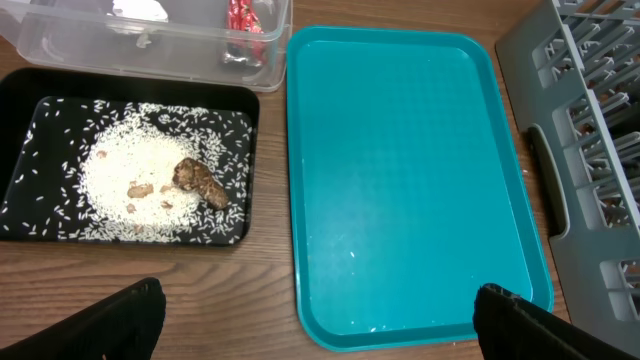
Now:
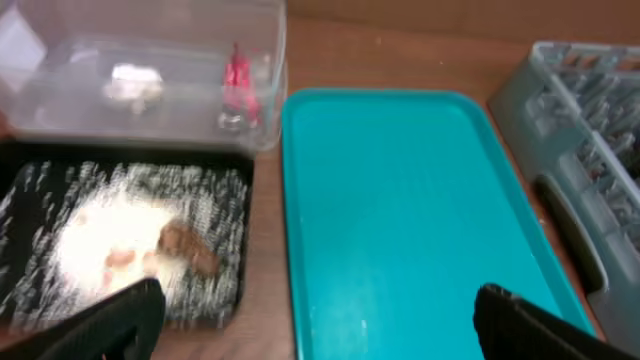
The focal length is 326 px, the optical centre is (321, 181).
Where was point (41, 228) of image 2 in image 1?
[66, 161]
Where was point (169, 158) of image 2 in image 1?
[177, 97]
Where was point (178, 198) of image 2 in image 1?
[188, 136]
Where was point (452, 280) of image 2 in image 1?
[434, 220]
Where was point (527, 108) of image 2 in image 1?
[533, 57]
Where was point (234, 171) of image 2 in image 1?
[239, 112]
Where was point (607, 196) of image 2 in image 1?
[589, 151]
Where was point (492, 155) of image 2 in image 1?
[490, 103]
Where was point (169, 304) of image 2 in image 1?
[185, 232]
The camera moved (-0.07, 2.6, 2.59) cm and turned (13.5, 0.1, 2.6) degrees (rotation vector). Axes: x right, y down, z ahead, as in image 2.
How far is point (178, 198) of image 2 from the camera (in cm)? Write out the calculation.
Match in image 1: (188, 136)
Lens distortion: small
Without the rotation = (188, 136) rotated by (-13.5, -0.1, -2.6) degrees = (188, 219)
Shift in y = 219 − 198 = 21 px
Pixels from centre = 219 − 181 = 38 px
Depth = (focal length × move down − pixels from centre × move ahead) ÷ shift = (326 × 2.6 − 38 × 2.59) ÷ 21 = (847.6 − 98.42) ÷ 21 = 749.18 ÷ 21 = 35.7 cm
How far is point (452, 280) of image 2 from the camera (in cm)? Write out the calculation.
Match in image 1: (434, 220)
Lens distortion: small
Without the rotation = (434, 220) rotated by (-13.5, -0.1, -2.6) degrees = (443, 296)
Shift in y = 296 − 280 = 16 px
Pixels from centre = 296 − 181 = 115 px
Depth = (focal length × move down − pixels from centre × move ahead) ÷ shift = (326 × 2.6 − 115 × 2.59) ÷ 16 = (847.6 − 297.85) ÷ 16 = 549.75 ÷ 16 = 34.4 cm
